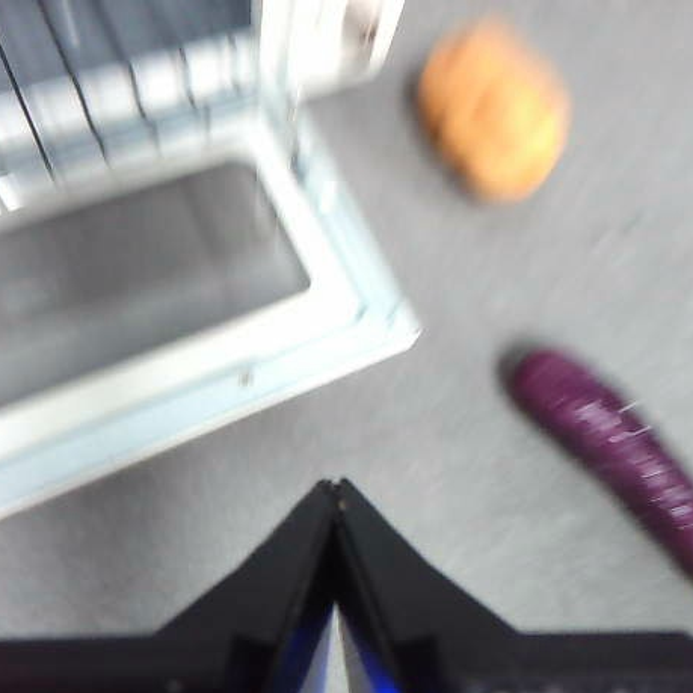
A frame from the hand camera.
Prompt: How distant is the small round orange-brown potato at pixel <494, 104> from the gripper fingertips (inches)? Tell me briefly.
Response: Something like 12.0 in.

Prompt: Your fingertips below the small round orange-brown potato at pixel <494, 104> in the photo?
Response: Yes.

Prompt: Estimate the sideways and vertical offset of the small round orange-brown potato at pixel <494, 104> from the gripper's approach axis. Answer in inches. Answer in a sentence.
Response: You'd move 3.3 in right and 2.8 in up.

